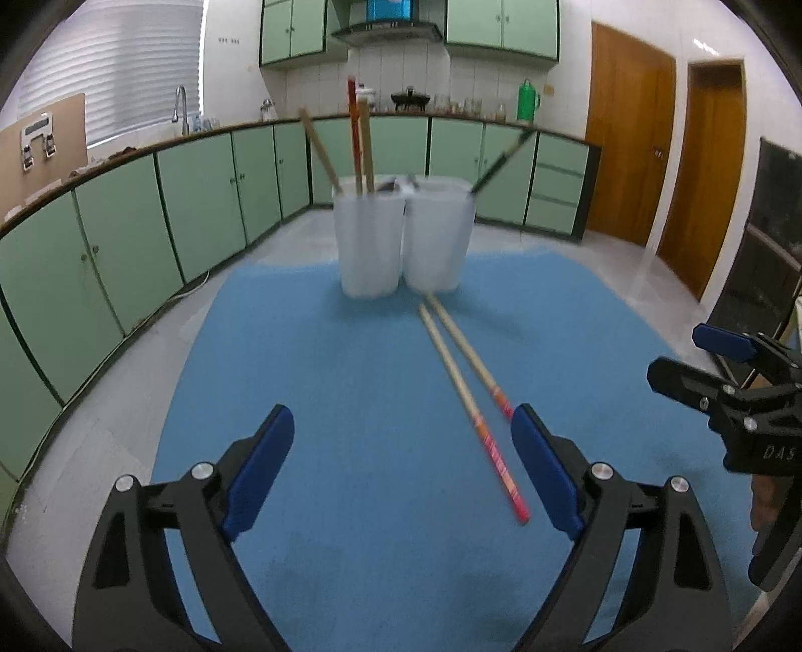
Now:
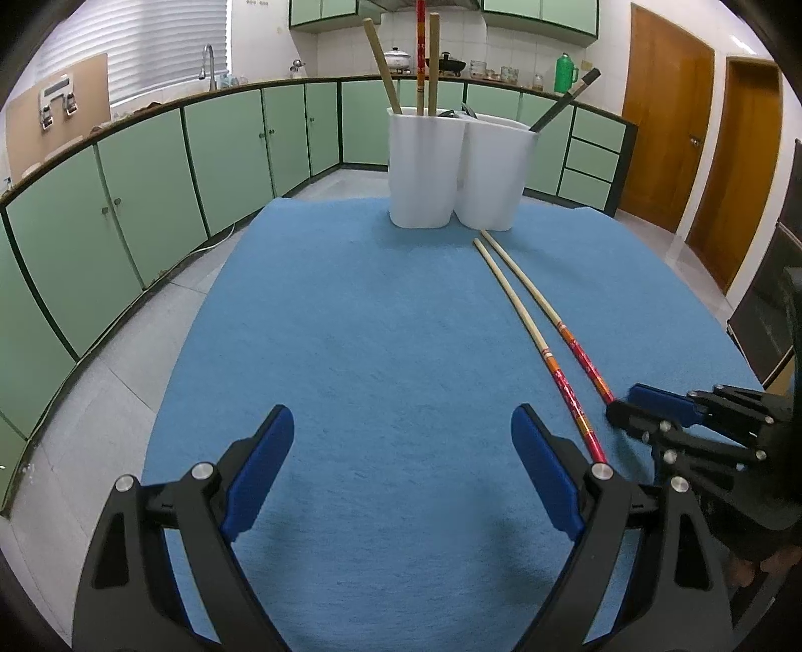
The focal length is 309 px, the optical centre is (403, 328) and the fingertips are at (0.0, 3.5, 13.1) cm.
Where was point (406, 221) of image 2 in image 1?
[356, 291]
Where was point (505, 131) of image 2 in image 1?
[442, 203]
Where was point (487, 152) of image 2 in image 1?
[428, 223]
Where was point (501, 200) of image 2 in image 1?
[445, 263]
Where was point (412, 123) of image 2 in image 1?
[352, 206]
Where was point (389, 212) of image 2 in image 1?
[341, 281]
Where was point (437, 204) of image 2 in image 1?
[383, 275]
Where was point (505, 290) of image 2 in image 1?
[442, 360]
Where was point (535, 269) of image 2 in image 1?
[477, 331]
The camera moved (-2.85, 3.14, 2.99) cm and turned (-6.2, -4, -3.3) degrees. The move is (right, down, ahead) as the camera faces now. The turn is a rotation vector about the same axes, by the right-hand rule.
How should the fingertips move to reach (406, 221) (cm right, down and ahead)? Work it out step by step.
Match in image 1: (356, 291)
Lens distortion: too large to triangulate
Depth by eye ≈ 30.5 cm
Right of the camera ≈ 0.4 cm
Down from the camera ≈ -11.1 cm
From the fingertips = (right, down, depth) − fingertips = (0.4, -11.1, 30.5) − (0.0, 3.5, 13.1) = (0.4, -14.6, 17.4) cm
Between the fingers? no
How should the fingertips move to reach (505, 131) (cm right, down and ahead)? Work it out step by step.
Match in image 1: (442, 203)
Lens distortion: too large to triangulate
Depth by eye ≈ 22.9 cm
Right of the camera ≈ 9.4 cm
Down from the camera ≈ -18.0 cm
From the fingertips = (right, down, depth) − fingertips = (9.4, -18.0, 22.9) − (0.0, 3.5, 13.1) = (9.4, -21.5, 9.8) cm
Between the fingers? no
